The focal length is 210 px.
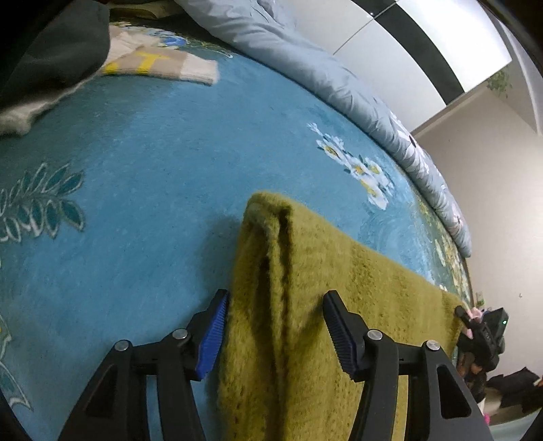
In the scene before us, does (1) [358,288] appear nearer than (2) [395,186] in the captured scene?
Yes

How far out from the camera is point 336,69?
42.1cm

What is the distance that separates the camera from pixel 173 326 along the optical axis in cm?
9.2

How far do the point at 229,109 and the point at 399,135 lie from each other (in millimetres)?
501

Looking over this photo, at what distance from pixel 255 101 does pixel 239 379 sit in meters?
0.293

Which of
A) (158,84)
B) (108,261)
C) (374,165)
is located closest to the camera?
(108,261)

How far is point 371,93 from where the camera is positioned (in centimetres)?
52.8

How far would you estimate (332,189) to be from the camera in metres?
0.240

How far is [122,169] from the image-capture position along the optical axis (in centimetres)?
10.6

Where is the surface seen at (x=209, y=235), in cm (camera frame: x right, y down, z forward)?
(-4.1, -0.1, 12.7)

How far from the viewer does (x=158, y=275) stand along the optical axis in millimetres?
99

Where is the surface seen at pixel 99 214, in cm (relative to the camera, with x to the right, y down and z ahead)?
(-10.3, -1.4, 8.9)

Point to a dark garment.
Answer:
(51,51)

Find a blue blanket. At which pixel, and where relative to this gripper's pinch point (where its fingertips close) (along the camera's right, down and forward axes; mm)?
[153,170], offset (-84, -82, -10)

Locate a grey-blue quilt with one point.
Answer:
(305, 58)

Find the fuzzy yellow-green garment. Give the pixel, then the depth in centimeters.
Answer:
(316, 305), 11.0 centimeters

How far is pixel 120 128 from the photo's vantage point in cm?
11.4

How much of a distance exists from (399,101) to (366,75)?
38.9 cm

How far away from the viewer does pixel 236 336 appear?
0.097 metres

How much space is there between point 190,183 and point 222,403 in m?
0.140

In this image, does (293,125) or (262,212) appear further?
(293,125)
